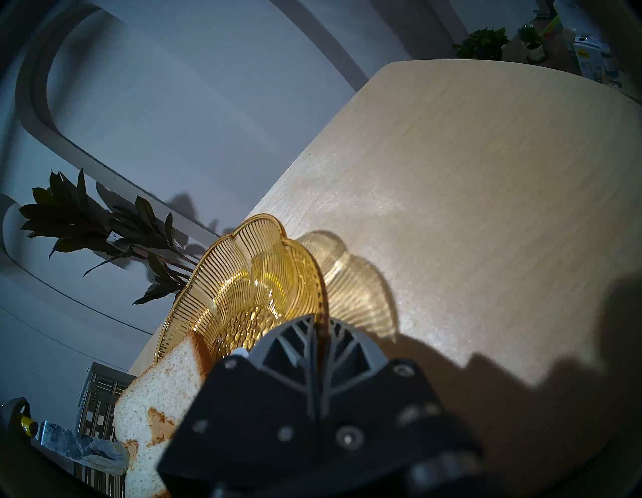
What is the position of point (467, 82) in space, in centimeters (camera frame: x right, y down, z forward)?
(10.6, -11.8, 15.0)

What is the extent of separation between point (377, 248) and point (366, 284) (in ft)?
0.07

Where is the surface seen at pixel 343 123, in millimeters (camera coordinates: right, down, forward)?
(29, -142, 267)

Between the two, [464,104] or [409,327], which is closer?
[409,327]

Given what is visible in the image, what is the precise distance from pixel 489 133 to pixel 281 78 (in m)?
1.33

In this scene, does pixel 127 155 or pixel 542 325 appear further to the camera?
pixel 127 155

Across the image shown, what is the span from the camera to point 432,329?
0.10 meters

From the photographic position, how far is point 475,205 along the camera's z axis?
4.24 inches

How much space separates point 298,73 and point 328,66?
0.531 feet

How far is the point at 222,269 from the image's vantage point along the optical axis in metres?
0.21

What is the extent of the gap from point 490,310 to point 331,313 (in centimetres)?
8.0

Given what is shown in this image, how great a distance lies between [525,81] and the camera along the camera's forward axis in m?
0.11

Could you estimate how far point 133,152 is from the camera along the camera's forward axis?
4.303 feet

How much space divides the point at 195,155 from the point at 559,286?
168.8 cm

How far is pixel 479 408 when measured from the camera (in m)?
0.07

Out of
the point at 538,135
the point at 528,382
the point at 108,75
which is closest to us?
the point at 528,382

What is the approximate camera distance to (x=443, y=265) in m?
0.11

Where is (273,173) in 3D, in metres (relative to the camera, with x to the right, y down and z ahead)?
(-0.293, -0.499, 1.590)

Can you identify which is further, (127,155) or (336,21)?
(127,155)

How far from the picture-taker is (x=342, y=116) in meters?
0.28

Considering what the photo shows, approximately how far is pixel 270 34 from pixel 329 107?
0.47 m

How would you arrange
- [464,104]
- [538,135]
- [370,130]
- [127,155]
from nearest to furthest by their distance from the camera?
[538,135]
[464,104]
[370,130]
[127,155]

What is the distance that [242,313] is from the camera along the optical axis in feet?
0.58
